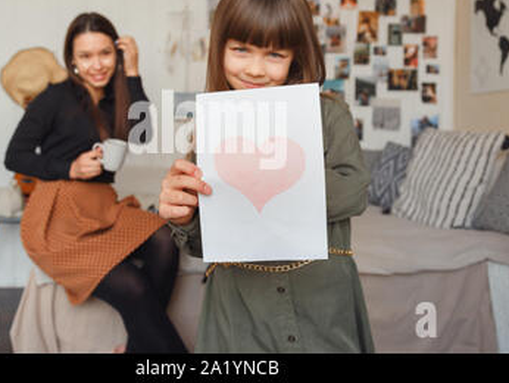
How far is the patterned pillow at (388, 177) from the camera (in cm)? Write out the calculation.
Edges: (403, 145), (383, 212)
Actual span ≈ 35.7 cm
Apparent span = √((403 − 383)² + (212 − 145)²) = 70 px
Focal length ≈ 450 px
Depth = focal length × actual span ÷ apparent span = 450 × 35.7 ÷ 70 = 229.5 cm
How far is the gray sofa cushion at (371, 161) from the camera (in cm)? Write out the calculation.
Edges: (371, 149), (371, 173)
Actual span ≈ 13.2 cm
Apparent span = 173 − 149 = 24 px
Depth = focal length × actual span ÷ apparent span = 450 × 13.2 ÷ 24 = 247.5 cm
